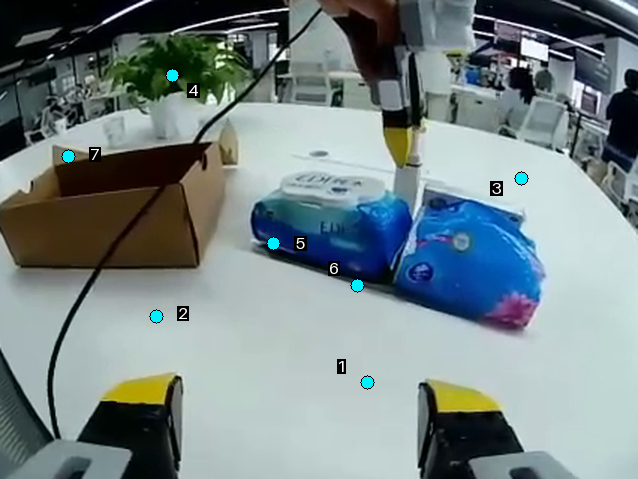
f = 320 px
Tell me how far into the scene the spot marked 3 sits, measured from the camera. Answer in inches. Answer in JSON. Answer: {"estimate_in": 21.8}
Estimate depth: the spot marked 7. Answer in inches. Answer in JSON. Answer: {"estimate_in": 15.7}
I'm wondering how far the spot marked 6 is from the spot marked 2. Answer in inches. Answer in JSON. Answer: {"estimate_in": 7.1}
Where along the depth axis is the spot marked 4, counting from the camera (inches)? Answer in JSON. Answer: {"estimate_in": 26.0}
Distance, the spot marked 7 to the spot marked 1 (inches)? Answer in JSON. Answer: {"estimate_in": 21.8}
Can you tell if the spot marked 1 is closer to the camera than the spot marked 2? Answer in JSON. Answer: {"estimate": true}
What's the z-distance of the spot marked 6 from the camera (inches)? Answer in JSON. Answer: {"estimate_in": 11.2}
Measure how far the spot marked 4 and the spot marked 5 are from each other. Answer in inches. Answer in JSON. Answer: {"estimate_in": 24.8}
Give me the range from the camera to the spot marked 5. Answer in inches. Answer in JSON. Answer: {"estimate_in": 12.5}
